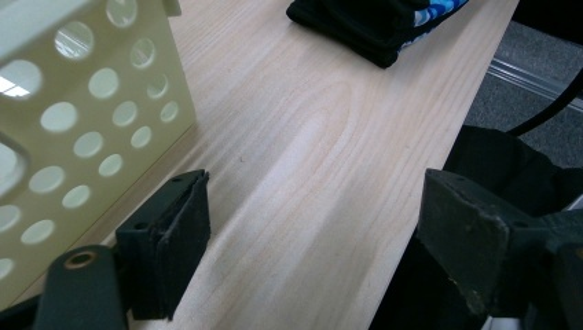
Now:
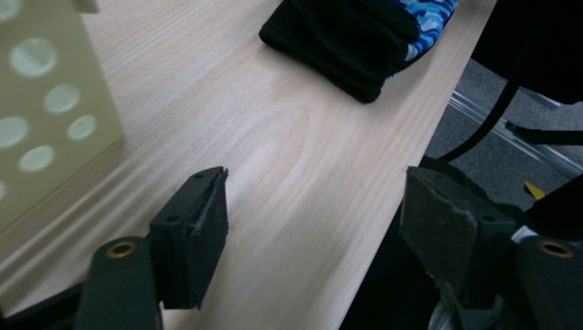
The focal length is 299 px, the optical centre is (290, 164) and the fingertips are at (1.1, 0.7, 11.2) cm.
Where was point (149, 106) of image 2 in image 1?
[213, 96]
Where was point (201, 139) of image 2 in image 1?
[258, 118]
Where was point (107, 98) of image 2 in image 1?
[185, 89]
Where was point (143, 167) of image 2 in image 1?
[214, 144]
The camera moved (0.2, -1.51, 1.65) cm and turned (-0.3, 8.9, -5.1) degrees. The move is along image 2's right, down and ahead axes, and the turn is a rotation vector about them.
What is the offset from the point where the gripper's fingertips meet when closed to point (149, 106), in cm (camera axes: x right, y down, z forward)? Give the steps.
Match in image 1: (213, 96)
Lens distortion: small
With the camera's turn undone = (213, 96) rotated by (0.3, -8.9, 5.1) degrees = (168, 82)
Shift in y = 82 - 106 = -24 px
Pixels from centre = 82 - 164 = -82 px
Depth = (focal length · move down - pixels from centre · move ahead) / shift = (299 · (-1.51) - (-82) · 1.65) / (-24) = (-451.49 - (-135.3)) / (-24) = -316.19 / (-24) = 13.2 cm
Right of the camera = (x - centre x) · depth / focal length = (149 - 290) · 13.2 / 299 = -6.2 cm
Down from the camera = (y - centre y) · depth / focal length = (106 - 164) · 13.2 / 299 = -2.6 cm
Offset = (right, down, depth) - fingertips = (-6.2, -2.6, 13.2) - (1.1, 0.7, 11.2) = (-7.3, -3.3, 2.0) cm
Between the fingers? no
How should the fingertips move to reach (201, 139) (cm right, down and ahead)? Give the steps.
Match in image 1: (258, 118)
Lens distortion: small
With the camera's turn undone = (258, 118) rotated by (0.3, -8.9, 5.1) degrees = (214, 110)
Shift in y = 110 - 139 = -29 px
Pixels from centre = 110 - 164 = -54 px
Depth = (focal length · move down - pixels from centre · move ahead) / shift = (299 · (-1.51) - (-54) · 1.65) / (-29) = (-451.49 - (-89.1)) / (-29) = -362.39 / (-29) = 12.5 cm
Right of the camera = (x - centre x) · depth / focal length = (201 - 290) · 12.5 / 299 = -3.7 cm
Down from the camera = (y - centre y) · depth / focal length = (139 - 164) · 12.5 / 299 = -1.0 cm
Offset = (right, down, depth) - fingertips = (-3.7, -1.0, 12.5) - (1.1, 0.7, 11.2) = (-4.8, -1.7, 1.3) cm
Between the fingers? no
